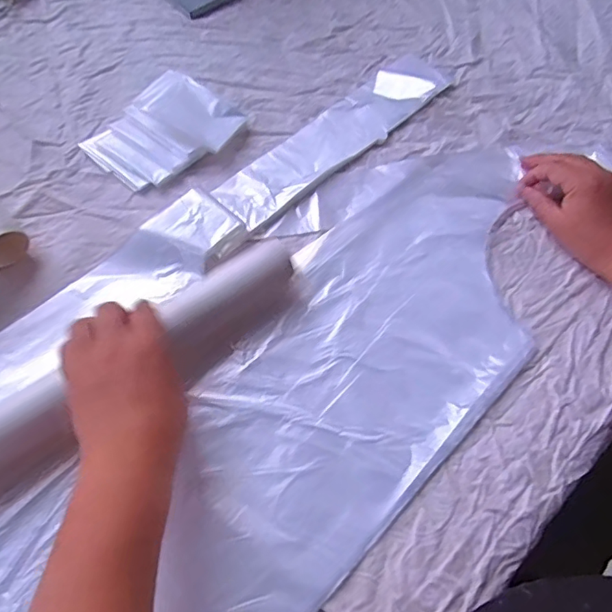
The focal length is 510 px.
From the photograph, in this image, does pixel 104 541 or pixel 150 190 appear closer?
pixel 104 541

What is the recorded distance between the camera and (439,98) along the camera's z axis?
1.837 ft

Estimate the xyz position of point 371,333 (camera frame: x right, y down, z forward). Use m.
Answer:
(0.054, 0.023, 0.418)

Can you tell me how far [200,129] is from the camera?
0.490m

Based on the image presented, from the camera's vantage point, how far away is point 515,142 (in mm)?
527

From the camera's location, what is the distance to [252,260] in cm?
40.6

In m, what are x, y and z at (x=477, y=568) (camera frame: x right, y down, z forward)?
(0.117, 0.179, 0.346)

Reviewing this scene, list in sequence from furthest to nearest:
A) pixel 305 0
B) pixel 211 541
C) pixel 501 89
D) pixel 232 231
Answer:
pixel 305 0 → pixel 501 89 → pixel 232 231 → pixel 211 541

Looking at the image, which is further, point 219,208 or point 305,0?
point 305,0

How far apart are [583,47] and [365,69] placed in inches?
10.74

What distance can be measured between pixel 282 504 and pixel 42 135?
1.372 feet

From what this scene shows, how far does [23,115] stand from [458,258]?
452mm

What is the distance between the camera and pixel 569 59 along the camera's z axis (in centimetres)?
59.6

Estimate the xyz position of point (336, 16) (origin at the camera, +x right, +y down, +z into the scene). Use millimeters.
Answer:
(37, -352, 620)

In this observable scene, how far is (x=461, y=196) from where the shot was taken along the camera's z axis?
48.5 cm

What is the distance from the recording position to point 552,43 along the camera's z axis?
604 millimetres

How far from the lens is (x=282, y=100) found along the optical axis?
0.548 m

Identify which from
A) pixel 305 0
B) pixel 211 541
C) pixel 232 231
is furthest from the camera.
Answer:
pixel 305 0

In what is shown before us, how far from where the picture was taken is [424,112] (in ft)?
1.795

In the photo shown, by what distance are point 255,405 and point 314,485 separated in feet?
0.236

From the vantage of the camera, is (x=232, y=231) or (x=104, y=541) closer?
(x=104, y=541)

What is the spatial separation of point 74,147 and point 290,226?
0.229 metres

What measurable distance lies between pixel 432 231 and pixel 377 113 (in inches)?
6.16
